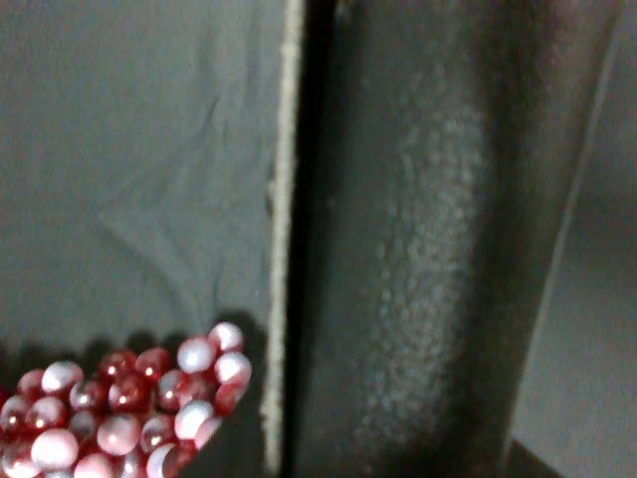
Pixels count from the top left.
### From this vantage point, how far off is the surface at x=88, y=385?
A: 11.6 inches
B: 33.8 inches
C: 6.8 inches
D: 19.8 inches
A

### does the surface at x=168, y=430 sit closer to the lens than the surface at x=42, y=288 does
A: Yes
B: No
A

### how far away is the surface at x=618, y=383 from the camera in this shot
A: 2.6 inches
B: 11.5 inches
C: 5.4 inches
B

